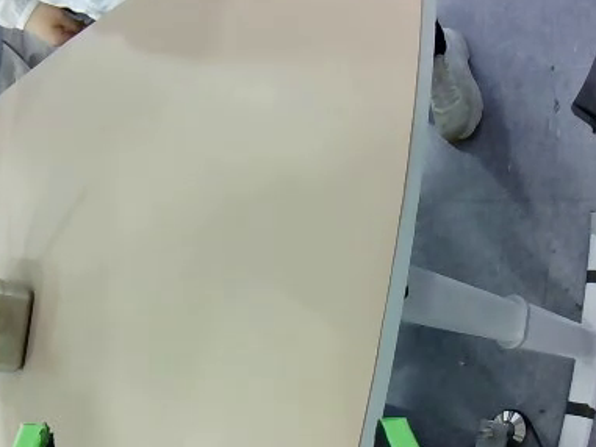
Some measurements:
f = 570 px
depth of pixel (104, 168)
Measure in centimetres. around 56.2 centimetres
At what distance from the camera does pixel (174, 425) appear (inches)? around 15.2 inches
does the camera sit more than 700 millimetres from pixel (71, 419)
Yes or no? no
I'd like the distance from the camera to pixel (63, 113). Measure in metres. around 0.695 metres
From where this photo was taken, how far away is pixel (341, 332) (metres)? around 0.301 metres
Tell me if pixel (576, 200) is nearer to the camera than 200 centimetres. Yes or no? yes
